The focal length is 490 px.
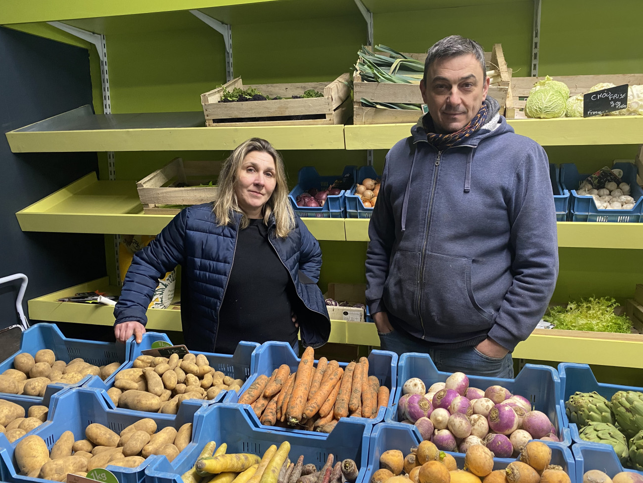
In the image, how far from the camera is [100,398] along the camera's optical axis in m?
1.48

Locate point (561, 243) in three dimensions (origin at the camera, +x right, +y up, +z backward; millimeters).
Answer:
(1190, -8, -2441)

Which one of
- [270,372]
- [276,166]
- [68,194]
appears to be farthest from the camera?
[68,194]

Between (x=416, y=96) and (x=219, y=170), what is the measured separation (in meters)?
1.55

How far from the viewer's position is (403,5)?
2.89 m

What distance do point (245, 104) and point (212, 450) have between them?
194 centimetres

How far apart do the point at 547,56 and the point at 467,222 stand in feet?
6.03

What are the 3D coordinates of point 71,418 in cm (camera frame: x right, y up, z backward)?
(-74, -53, -148)

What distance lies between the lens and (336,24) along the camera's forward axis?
125 inches

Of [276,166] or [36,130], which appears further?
[36,130]

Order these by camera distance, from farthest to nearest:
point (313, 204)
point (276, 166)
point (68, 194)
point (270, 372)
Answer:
1. point (68, 194)
2. point (313, 204)
3. point (276, 166)
4. point (270, 372)

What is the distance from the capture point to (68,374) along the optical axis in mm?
1680

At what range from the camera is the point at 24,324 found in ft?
10.6

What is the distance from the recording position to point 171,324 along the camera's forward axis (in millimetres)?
3095

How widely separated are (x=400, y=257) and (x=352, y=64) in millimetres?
1869

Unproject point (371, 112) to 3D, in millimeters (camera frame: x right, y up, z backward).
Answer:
(263, 672, -2581)

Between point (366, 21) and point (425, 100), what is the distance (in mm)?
1699

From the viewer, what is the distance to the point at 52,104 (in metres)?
3.41

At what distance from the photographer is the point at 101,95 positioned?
3731 millimetres

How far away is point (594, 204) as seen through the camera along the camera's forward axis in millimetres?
2437

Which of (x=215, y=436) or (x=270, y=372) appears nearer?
(x=215, y=436)

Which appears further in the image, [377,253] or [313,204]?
[313,204]

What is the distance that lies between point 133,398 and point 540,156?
5.00 feet
